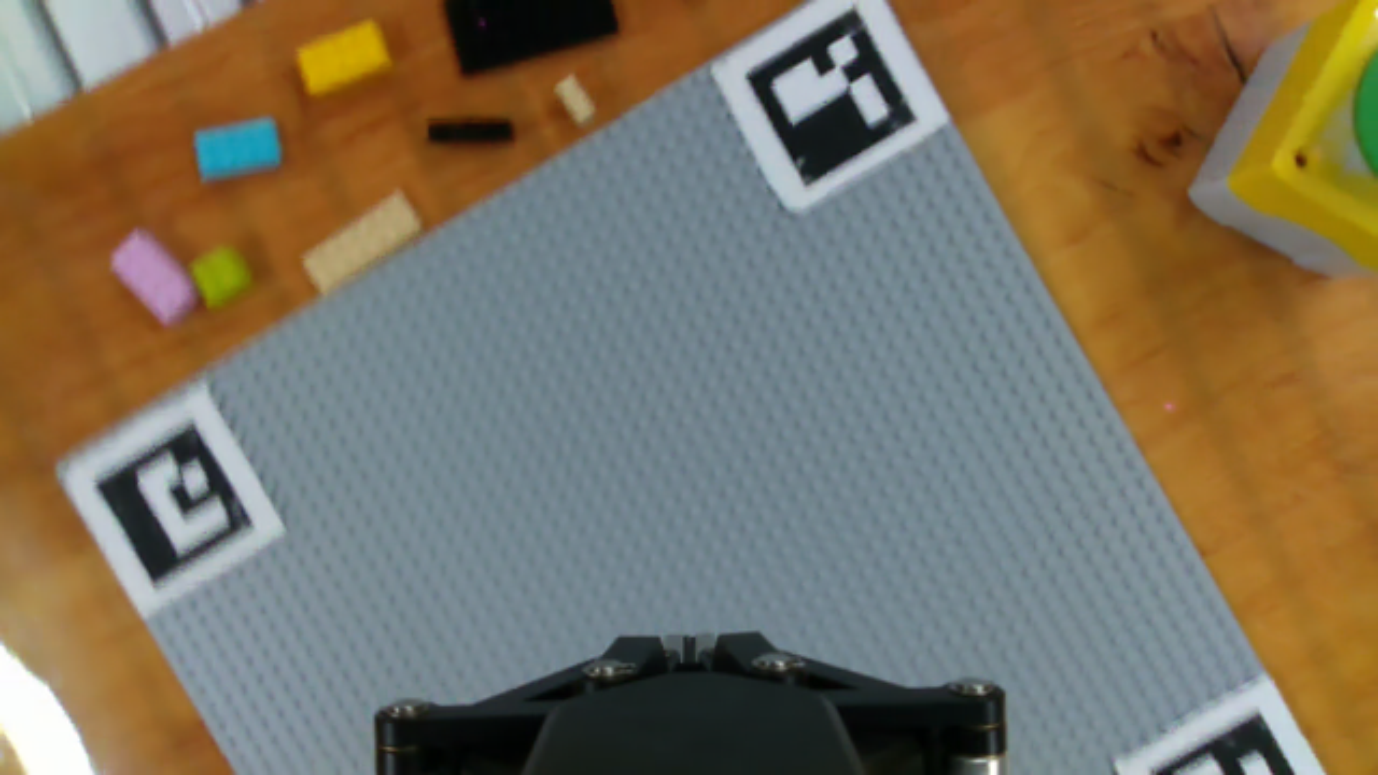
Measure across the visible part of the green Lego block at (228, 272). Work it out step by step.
Physical size ≈ 2.1 cm
Edge pixels: (199, 287), (247, 263)
Apparent size = √((247 − 199)² + (287 − 263)²) = 54 px
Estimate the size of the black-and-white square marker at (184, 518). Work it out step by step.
Physical size ≈ 7.2 cm
Edge pixels: (127, 422), (217, 574)
Apparent size = √((217 − 127)² + (574 − 422)²) = 177 px
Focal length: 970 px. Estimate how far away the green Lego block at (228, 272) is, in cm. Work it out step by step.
Depth = focal length × physical size ÷ apparent size = 970 × 2.1 ÷ 54 = 37.7 cm
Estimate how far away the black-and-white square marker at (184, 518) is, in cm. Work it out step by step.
Depth = focal length × physical size ÷ apparent size = 970 × 7.2 ÷ 177 = 39.5 cm
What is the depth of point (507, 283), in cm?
39.1
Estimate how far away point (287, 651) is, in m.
0.403
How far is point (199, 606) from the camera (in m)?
0.404
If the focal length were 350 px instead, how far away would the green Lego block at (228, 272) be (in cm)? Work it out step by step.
Depth = focal length × physical size ÷ apparent size = 350 × 2.1 ÷ 54 = 13.6 cm
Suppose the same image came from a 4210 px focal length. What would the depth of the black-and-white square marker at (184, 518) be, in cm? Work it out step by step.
Depth = focal length × physical size ÷ apparent size = 4210 × 7.2 ÷ 177 = 171.3 cm
